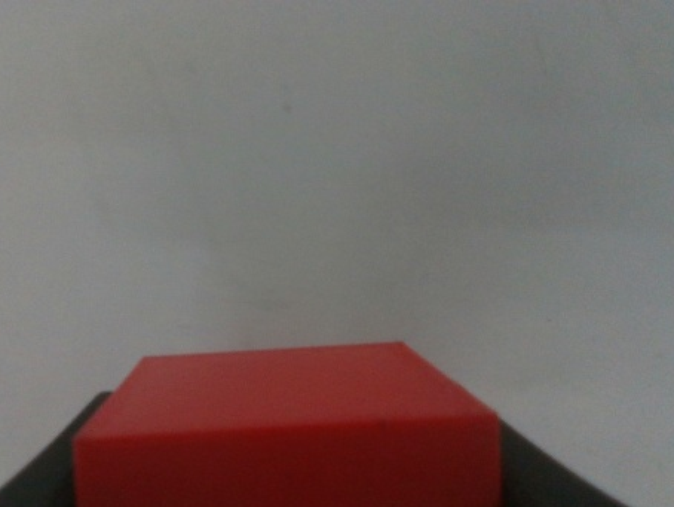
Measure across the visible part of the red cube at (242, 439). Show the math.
Physical span ≈ 6.0 cm
Endpoints: (76, 439), (499, 439)
Span in pixels = 499 - 76 = 423 px
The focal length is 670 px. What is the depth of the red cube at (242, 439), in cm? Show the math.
Depth = focal length · physical span / span in pixels = 670 · 6.0 / 423 = 9.5 cm
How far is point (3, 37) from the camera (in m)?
0.18
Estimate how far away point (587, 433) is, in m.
0.17
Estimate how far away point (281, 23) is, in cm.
18.3
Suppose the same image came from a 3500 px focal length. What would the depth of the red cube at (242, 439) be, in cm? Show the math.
Depth = focal length · physical span / span in pixels = 3500 · 6.0 / 423 = 49.6 cm
